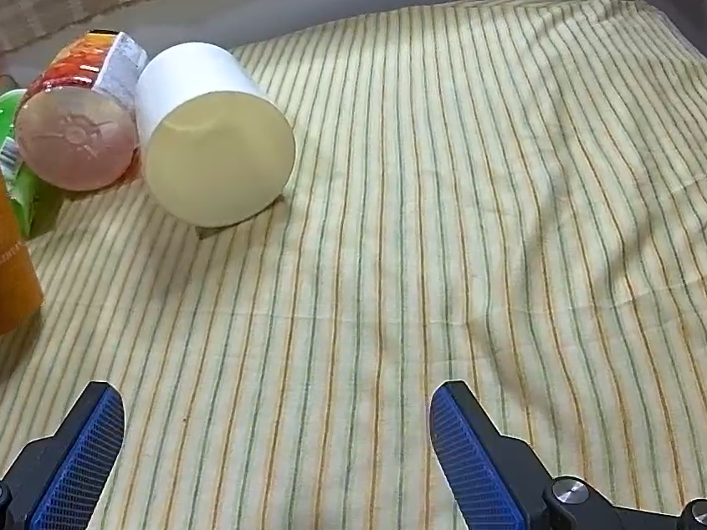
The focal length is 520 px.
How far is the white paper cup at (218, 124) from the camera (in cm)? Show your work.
True size ≈ 6.8 cm
Edge pixels: (147, 186), (260, 89)
Size in pixels = √((260 − 147)² + (186 − 89)²) = 149 px
Distance from the camera = focal length × true size / size in pixels = 520 × 6.8 / 149 = 23.7 cm
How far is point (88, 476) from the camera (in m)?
0.088
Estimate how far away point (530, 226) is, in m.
0.202
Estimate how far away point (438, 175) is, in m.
0.243
